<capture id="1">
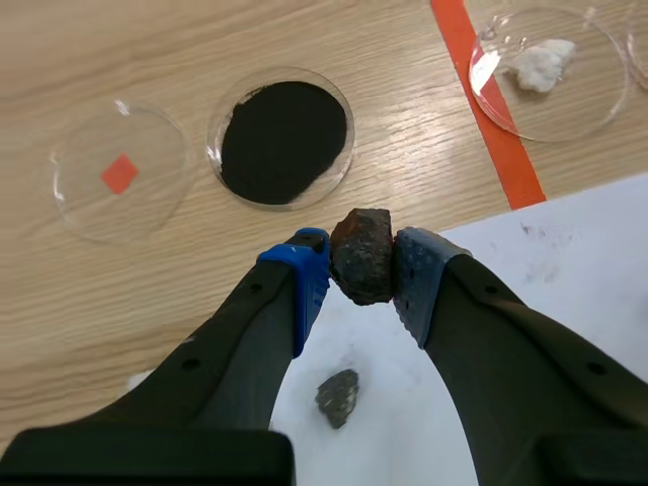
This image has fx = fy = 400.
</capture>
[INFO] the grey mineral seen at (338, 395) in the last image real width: 2 centimetres
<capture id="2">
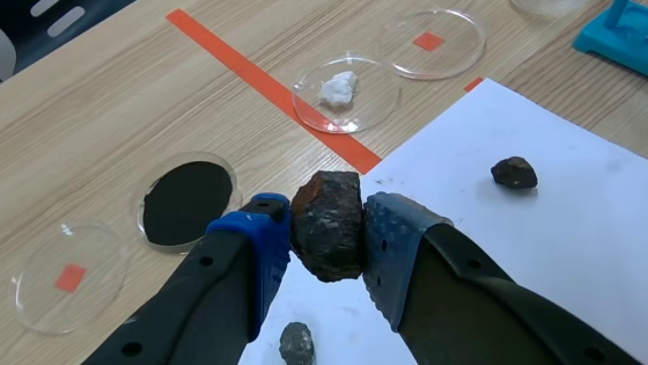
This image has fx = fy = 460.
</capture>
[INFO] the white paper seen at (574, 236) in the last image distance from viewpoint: 29 centimetres
